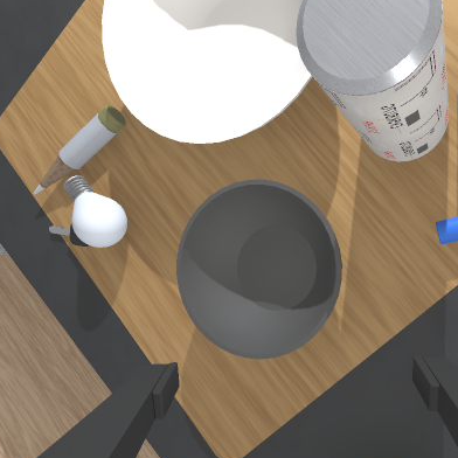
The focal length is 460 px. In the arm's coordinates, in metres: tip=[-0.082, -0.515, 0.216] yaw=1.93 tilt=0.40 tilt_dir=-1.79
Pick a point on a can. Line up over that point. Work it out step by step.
Can: pixel (380, 63)
Where the gripper would land: (386, 306)
Error right in the image: about 0.018 m
Error up in the image: about 0.100 m
Image right, in the arm's axes = (cos(yaw), sin(yaw)) = (cos(1.93), sin(1.93)) = (-0.352, 0.936)
Image up, in the arm's axes = (-sin(yaw), cos(yaw)) = (-0.936, -0.352)
Move = error right * image right + error up * image up = 0.018 * (-0.352, 0.936) + 0.100 * (-0.936, -0.352) = (-0.100, -0.018) m
Goal = tip + move = (-0.082, -0.515) + (-0.100, -0.018) = (-0.182, -0.533) m
Length of the move = sqrt((-0.100)^2 + (-0.018)^2) = 0.102 m
Lined up before the move (within 0.02 m)? 0.102 >= 0.02, so no
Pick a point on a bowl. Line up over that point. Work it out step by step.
Bowl: pixel (258, 269)
Where the gripper would land: (386, 306)
Error right in the image: about -0.087 m
Error up in the image: about 0.025 m
Image right, in the arm's axes = (cos(yaw), sin(yaw)) = (cos(1.93), sin(1.93)) = (-0.352, 0.936)
Image up, in the arm's axes = (-sin(yaw), cos(yaw)) = (-0.936, -0.352)
Move = error right * image right + error up * image up = -0.087 * (-0.352, 0.936) + 0.025 * (-0.936, -0.352) = (0.007, -0.090) m
Goal = tip + move = (-0.082, -0.515) + (0.007, -0.090) = (-0.075, -0.605) m
Length of the move = sqrt(0.007^2 + (-0.090)^2) = 0.090 m
Lined up before the move (within 0.02 m)? 0.090 >= 0.02, so no
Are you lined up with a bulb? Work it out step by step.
Bulb: pixel (95, 215)
Where the gripper would land: (386, 306)
Error right in the image: about -0.199 m
Error up in the image: about 0.065 m
Image right, in the arm's axes = (cos(yaw), sin(yaw)) = (cos(1.93), sin(1.93)) = (-0.352, 0.936)
Image up, in the arm's axes = (-sin(yaw), cos(yaw)) = (-0.936, -0.352)
Move = error right * image right + error up * image up = -0.199 * (-0.352, 0.936) + 0.065 * (-0.936, -0.352) = (0.009, -0.209) m
Goal = tip + move = (-0.082, -0.515) + (0.009, -0.209) = (-0.073, -0.724) m
Length of the move = sqrt(0.009^2 + (-0.209)^2) = 0.209 m
Lined up (within 0.02 m)? 0.209 >= 0.02, so no
